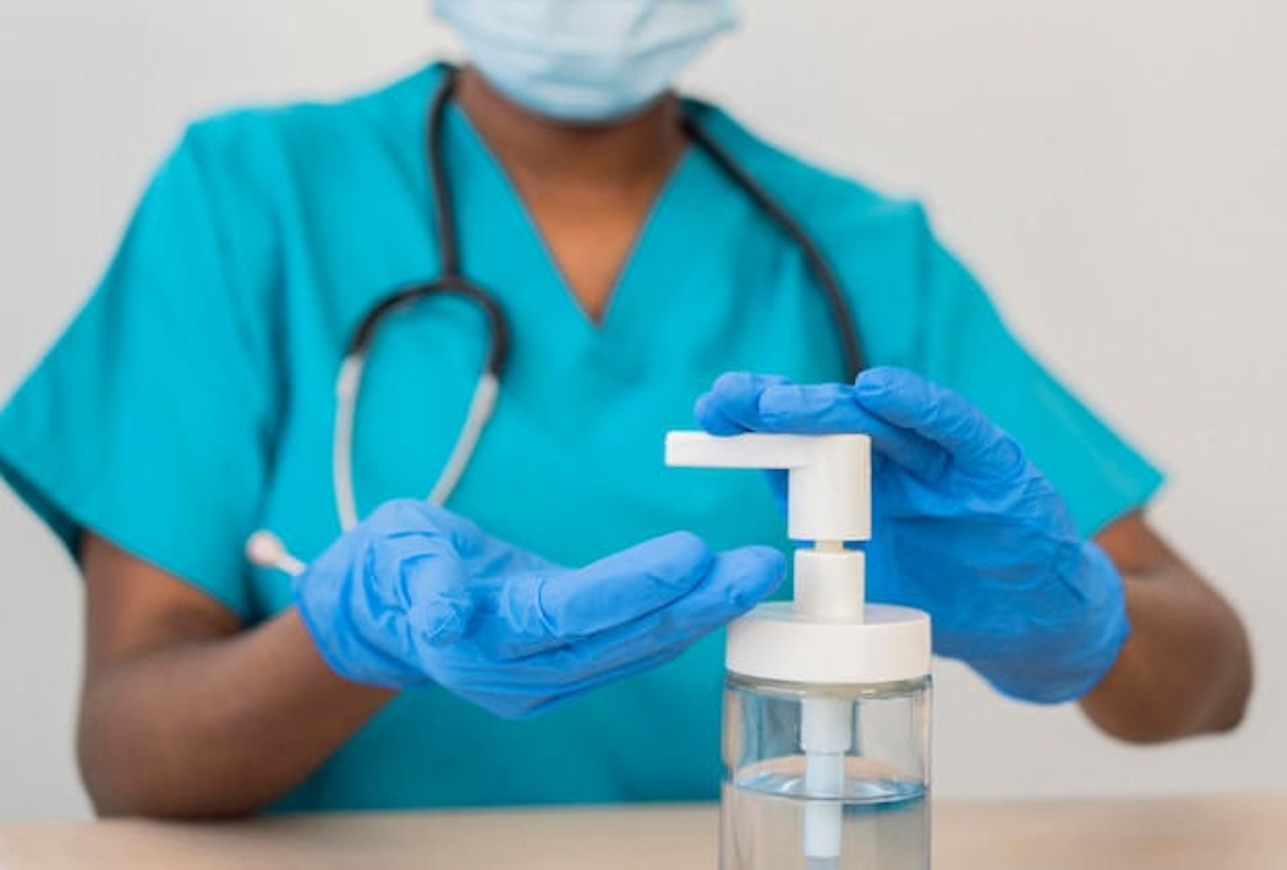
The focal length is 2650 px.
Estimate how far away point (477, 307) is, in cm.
150.2
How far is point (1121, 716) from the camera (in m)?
1.49
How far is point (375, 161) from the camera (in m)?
1.54
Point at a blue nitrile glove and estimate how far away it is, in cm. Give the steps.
Location: (512, 607)
Endpoints: (299, 607), (784, 574)
Size in the image = sqrt((784 - 299)^2 + (607 - 574)^2) = 486 px
Real size ≈ 20.0 cm
Distance = focal length * real size / size in the image = 2650 * 20.0 / 486 = 109.1 cm
